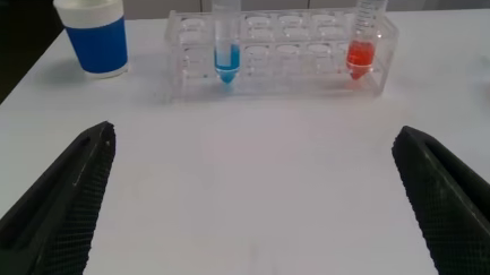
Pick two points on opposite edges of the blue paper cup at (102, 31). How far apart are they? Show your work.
True size ≈ 6.2 cm
Opposite edges: (68, 34), (123, 30)
Size in pixels = sqrt((123 - 68)^2 + (34 - 30)^2) = 55 px
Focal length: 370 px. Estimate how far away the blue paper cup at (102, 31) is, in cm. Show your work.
Distance from the camera = focal length * true size / size in pixels = 370 * 6.2 / 55 = 41.7 cm
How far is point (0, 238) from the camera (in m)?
0.074
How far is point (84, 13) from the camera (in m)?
0.397
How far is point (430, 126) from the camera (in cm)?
36.7
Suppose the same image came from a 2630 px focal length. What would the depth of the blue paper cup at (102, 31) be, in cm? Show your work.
Distance from the camera = focal length * true size / size in pixels = 2630 * 6.2 / 55 = 296.5 cm
